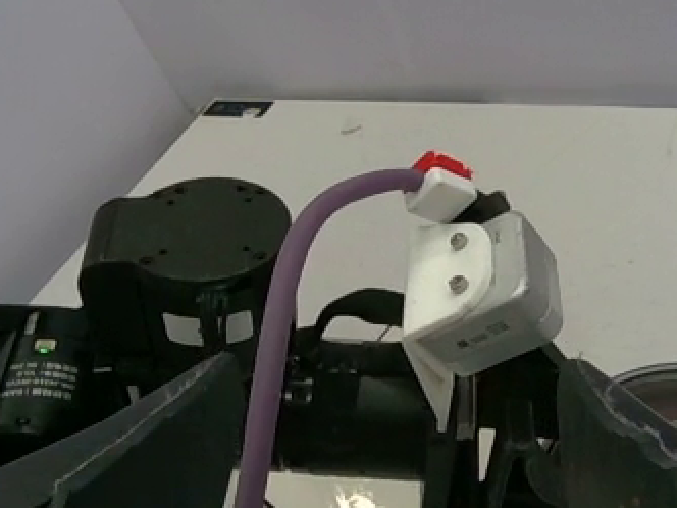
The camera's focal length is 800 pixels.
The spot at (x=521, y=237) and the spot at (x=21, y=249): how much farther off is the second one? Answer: ~75.9 cm
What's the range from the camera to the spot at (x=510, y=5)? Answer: ~80.9 cm
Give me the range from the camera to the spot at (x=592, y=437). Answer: ~11.5 cm
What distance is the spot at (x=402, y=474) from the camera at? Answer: ~31.4 cm
